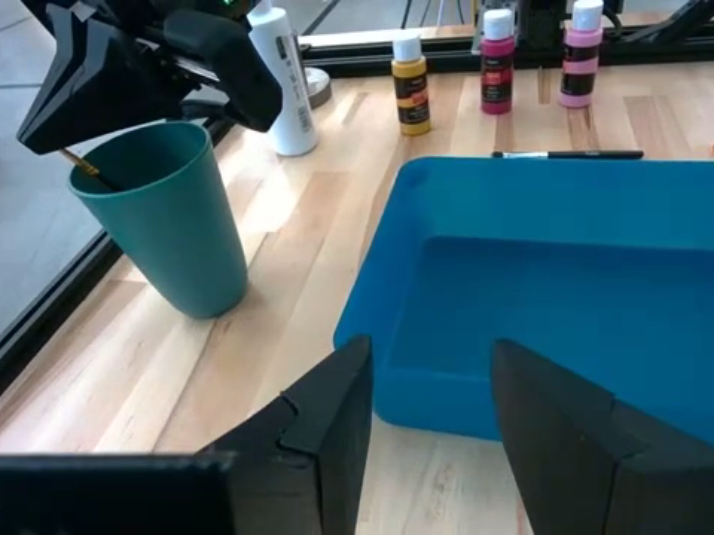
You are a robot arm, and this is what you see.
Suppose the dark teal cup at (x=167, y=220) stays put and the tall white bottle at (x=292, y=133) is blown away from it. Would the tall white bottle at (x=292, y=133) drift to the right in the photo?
Yes
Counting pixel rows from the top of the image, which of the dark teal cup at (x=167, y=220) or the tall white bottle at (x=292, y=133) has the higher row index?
The dark teal cup
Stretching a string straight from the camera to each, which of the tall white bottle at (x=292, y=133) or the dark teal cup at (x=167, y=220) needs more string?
The tall white bottle
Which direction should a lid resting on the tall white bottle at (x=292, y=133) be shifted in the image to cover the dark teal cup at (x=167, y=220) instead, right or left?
Left
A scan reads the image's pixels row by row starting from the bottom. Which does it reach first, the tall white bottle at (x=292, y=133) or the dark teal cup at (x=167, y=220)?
The dark teal cup
